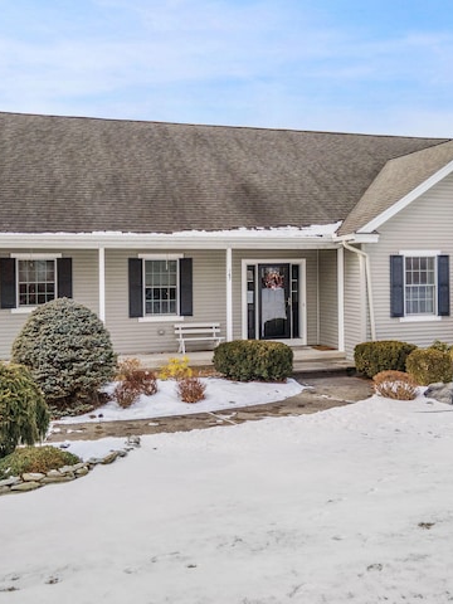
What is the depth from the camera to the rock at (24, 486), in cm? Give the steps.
Opposite edges: (10, 489), (41, 484)
Real span parallel to the image plane ≈ 29.9 cm
Span in the image = √((41 - 10)² + (489 - 484)²) = 31 px
Focal length ≈ 610 px
Depth = focal length × real span / span in the image = 610 × 29.9 / 31 = 588.4 cm
